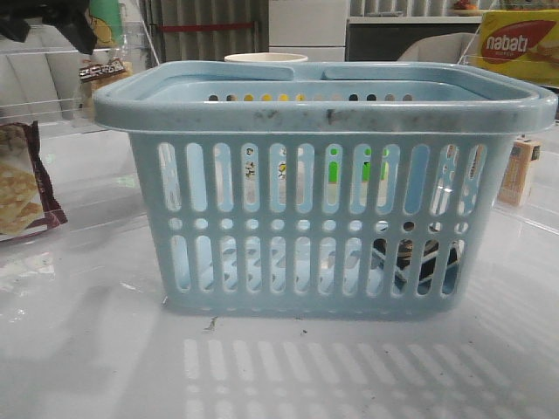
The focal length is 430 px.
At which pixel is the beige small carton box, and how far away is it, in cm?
(527, 152), 52.3 cm
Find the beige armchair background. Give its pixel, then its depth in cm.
(452, 49), 162.8 cm
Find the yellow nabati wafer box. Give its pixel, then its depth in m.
(525, 44), 0.585 m
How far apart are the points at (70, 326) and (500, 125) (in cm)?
34.9
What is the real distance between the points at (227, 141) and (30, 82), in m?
1.55
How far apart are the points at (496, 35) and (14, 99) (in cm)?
144.5
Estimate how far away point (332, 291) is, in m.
0.34
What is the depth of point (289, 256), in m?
0.33
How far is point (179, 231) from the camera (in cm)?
32.3
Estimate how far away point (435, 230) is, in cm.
31.7
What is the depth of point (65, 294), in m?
0.39
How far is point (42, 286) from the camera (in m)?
0.40
